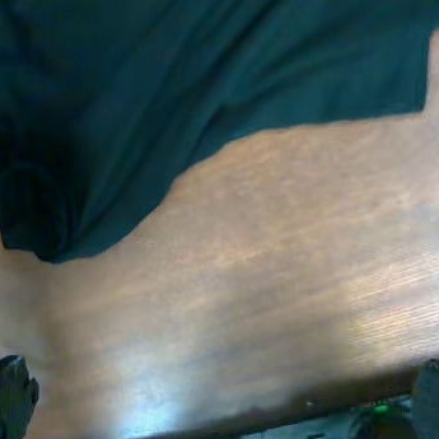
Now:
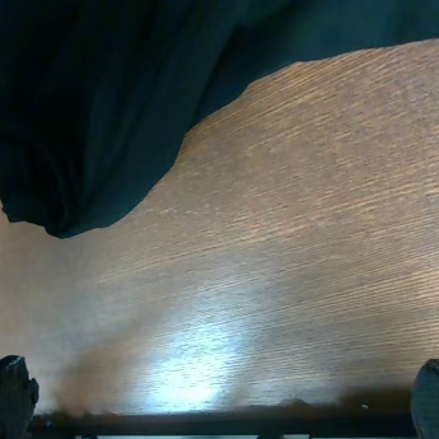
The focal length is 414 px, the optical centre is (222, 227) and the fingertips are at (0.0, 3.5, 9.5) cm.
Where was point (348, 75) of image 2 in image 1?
[293, 143]
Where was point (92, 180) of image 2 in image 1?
[91, 213]
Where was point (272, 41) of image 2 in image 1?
[245, 116]
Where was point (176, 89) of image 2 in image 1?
[171, 145]
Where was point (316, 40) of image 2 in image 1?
[275, 115]
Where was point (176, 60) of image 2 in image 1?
[174, 124]
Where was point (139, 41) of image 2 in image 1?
[146, 110]
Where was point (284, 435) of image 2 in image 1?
[241, 436]
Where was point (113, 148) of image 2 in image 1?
[113, 188]
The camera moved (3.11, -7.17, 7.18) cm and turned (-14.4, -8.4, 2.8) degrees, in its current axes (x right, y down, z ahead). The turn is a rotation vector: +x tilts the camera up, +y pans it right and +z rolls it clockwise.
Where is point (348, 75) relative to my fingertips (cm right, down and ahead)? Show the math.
In image 1: (293, 143)
Lens distortion: small
With the camera's turn undone = (293, 143) rotated by (14.4, 8.4, -2.8) degrees = (360, 15)
Shift in y = 15 − 75 = -60 px
Pixels from centre = 15 − 227 = -212 px
Depth = (focal length × move down − pixels from centre × move ahead) / shift = (414 × (-7.17) − (-212) × 7.18) / (-60) = (-2968.38 − (-1522.16)) / (-60) = -1446.22 / (-60) = 24.1 cm
Right of the camera = (x − centre x) × depth / focal length = (348 − 222) × 24.1 / 414 = 7.3 cm
Down from the camera = (y − centre y) × depth / focal length = (75 − 227) × 24.1 / 414 = -8.8 cm
From the fingertips = (right, down, depth) − fingertips = (7.3, -8.8, 24.1) − (0.0, 3.5, 9.5) = (7.3, -12.3, 14.6) cm
Would the fingertips close on that exact spot? no
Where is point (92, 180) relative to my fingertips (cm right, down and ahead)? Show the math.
In image 1: (91, 213)
Lens distortion: small
With the camera's turn undone = (91, 213) rotated by (14.4, 8.4, -2.8) degrees = (149, 113)
Shift in y = 113 − 180 = -67 px
Pixels from centre = 113 − 227 = -114 px
Depth = (focal length × move down − pixels from centre × move ahead) / shift = (414 × (-7.17) − (-114) × 7.18) / (-67) = (-2968.38 − (-818.52)) / (-67) = -2149.86 / (-67) = 32.1 cm
Right of the camera = (x − centre x) × depth / focal length = (92 − 222) × 32.1 / 414 = -10.1 cm
Down from the camera = (y − centre y) × depth / focal length = (180 − 227) × 32.1 / 414 = -3.6 cm
From the fingertips = (right, down, depth) − fingertips = (-10.1, -3.6, 32.1) − (0.0, 3.5, 9.5) = (-10.1, -7.1, 22.6) cm
Would the fingertips close on that exact spot? no
